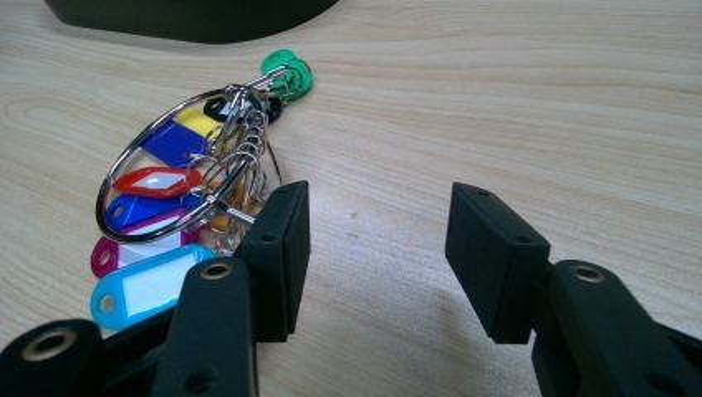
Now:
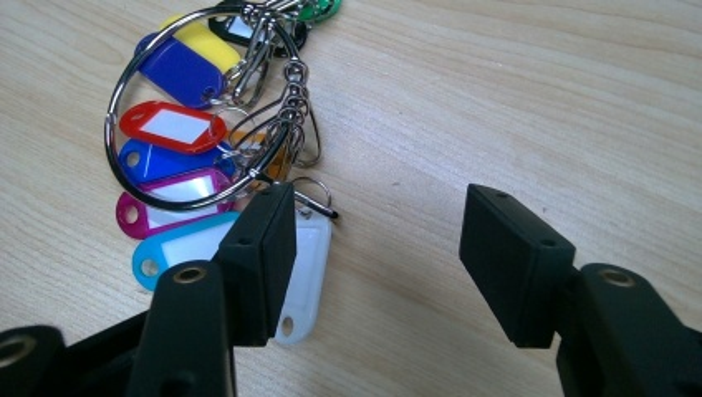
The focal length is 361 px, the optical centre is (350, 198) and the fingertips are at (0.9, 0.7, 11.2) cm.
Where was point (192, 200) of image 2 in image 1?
[158, 229]
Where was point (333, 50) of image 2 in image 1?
[303, 117]
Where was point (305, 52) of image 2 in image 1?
[279, 120]
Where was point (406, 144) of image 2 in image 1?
[366, 181]
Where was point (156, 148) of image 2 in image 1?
[139, 199]
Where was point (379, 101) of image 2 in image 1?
[342, 149]
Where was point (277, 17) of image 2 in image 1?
[250, 90]
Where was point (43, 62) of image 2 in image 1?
[71, 150]
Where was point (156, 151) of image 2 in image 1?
[138, 202]
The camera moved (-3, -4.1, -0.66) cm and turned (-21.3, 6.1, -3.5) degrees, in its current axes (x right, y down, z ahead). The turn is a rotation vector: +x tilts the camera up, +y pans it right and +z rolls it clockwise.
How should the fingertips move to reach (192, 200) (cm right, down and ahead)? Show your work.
Match in image 1: (158, 229)
Lens distortion: small
Without the rotation = (158, 229) rotated by (21.3, -6.1, 3.5) degrees = (97, 74)
Shift in y = 74 - 200 = -126 px
Pixels from centre = 74 - 198 = -124 px
Depth = (focal length · move down - pixels from centre · move ahead) / shift = (361 · (-4.1) - (-124) · (-0.66)) / (-126) = (-1480.1 - 81.84) / (-126) = -1561.94 / (-126) = 12.4 cm
Right of the camera = (x - centre x) · depth / focal length = (192 - 350) · 12.4 / 361 = -5.4 cm
Down from the camera = (y - centre y) · depth / focal length = (200 - 198) · 12.4 / 361 = 0.1 cm
From the fingertips = (right, down, depth) - fingertips = (-5.4, 0.1, 12.4) - (0.9, 0.7, 11.2) = (-6.3, -0.6, 1.2) cm
Between the fingers? no
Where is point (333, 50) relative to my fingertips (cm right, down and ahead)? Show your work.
Match in image 1: (303, 117)
Lens distortion: small
Without the rotation = (303, 117) rotated by (21.3, -6.1, 3.5) degrees = (261, -54)
Shift in y = -54 - 50 = -104 px
Pixels from centre = -54 - 198 = -252 px
Depth = (focal length · move down - pixels from centre · move ahead) / shift = (361 · (-4.1) - (-252) · (-0.66)) / (-104) = (-1480.1 - 166.32) / (-104) = -1646.42 / (-104) = 15.8 cm
Right of the camera = (x - centre x) · depth / focal length = (333 - 350) · 15.8 / 361 = -0.7 cm
Down from the camera = (y - centre y) · depth / focal length = (50 - 198) · 15.8 / 361 = -6.5 cm
From the fingertips = (right, down, depth) - fingertips = (-0.7, -6.5, 15.8) - (0.9, 0.7, 11.2) = (-1.6, -7.2, 4.6) cm
Between the fingers? no
